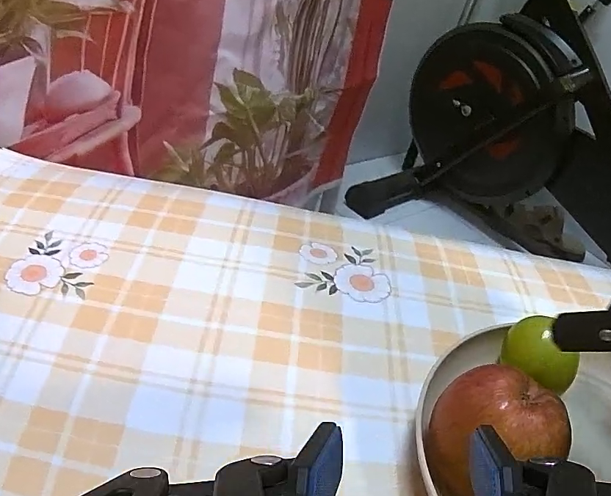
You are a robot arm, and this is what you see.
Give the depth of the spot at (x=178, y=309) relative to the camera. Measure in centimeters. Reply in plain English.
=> The range from the camera to the spot at (x=178, y=309) is 31.1 cm.
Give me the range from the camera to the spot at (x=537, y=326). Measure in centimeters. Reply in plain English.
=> Relative to the camera, the spot at (x=537, y=326) sits at a depth of 27.7 cm.
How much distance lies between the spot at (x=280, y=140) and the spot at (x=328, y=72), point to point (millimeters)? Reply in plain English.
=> The distance from the spot at (x=280, y=140) to the spot at (x=328, y=72) is 138 mm.
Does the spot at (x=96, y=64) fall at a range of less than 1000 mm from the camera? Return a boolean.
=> true
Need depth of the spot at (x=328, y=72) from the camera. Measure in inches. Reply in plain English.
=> From where the picture was taken, the spot at (x=328, y=72) is about 34.1 in away.
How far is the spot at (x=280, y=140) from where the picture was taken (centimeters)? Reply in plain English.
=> From the lens, the spot at (x=280, y=140) is about 85.7 cm away.
